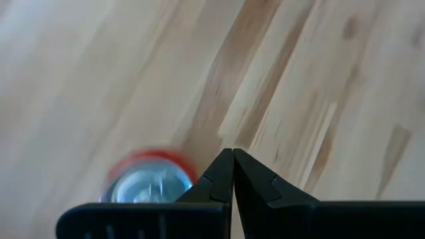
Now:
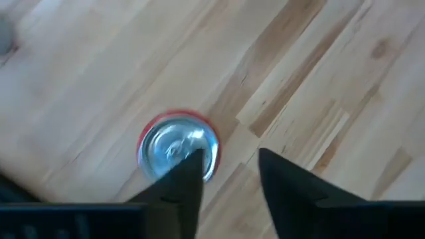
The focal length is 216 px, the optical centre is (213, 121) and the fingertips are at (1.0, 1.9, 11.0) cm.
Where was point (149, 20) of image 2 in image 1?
[101, 51]
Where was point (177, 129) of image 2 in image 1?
[141, 177]
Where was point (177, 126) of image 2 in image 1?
[141, 173]
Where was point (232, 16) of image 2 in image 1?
[191, 27]
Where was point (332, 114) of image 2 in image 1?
[318, 107]
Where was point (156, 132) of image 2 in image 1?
[117, 184]
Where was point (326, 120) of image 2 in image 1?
[314, 115]
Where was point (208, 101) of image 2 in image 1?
[183, 123]
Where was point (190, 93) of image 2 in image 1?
[161, 119]
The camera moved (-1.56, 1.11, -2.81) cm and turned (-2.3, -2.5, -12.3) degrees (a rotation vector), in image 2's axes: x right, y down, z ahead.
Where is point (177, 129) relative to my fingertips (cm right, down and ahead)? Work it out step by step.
In image 1: (141, 177)
Lens distortion: small
With the camera's turn undone = (141, 177) rotated by (2.3, 2.5, 12.3) degrees = (143, 152)
Parallax in x = 143 - 177 = -34 px
Pixels from centre = 143 - 213 = -70 px
Depth = (focal length * move right - pixels from centre * move ahead) / parallax = (216 * (-1.56) - (-70) * (-2.81)) / (-34) = (-336.96 - 196.7) / (-34) = -533.66 / (-34) = 15.7 cm
Right of the camera = (x - centre x) * depth / focal length = (177 - 213) * 15.7 / 216 = -2.6 cm
Down from the camera = (y - centre y) * depth / focal length = (129 - 121) * 15.7 / 216 = 0.6 cm
Offset = (right, down, depth) - fingertips = (-2.6, 0.6, 15.7) - (1.0, 1.9, 11.0) = (-3.6, -1.3, 4.7) cm
Between the fingers? no
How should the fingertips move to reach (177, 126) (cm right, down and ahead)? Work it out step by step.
In image 1: (141, 173)
Lens distortion: small
With the camera's turn undone = (141, 173) rotated by (2.3, 2.5, 12.3) degrees = (143, 148)
Parallax in x = 143 - 177 = -34 px
Pixels from centre = 143 - 213 = -70 px
Depth = (focal length * move right - pixels from centre * move ahead) / parallax = (216 * (-1.56) - (-70) * (-2.81)) / (-34) = (-336.96 - 196.7) / (-34) = -533.66 / (-34) = 15.7 cm
Right of the camera = (x - centre x) * depth / focal length = (177 - 213) * 15.7 / 216 = -2.6 cm
Down from the camera = (y - centre y) * depth / focal length = (126 - 121) * 15.7 / 216 = 0.4 cm
Offset = (right, down, depth) - fingertips = (-2.6, 0.4, 15.7) - (1.0, 1.9, 11.0) = (-3.6, -1.5, 4.7) cm
Between the fingers? no
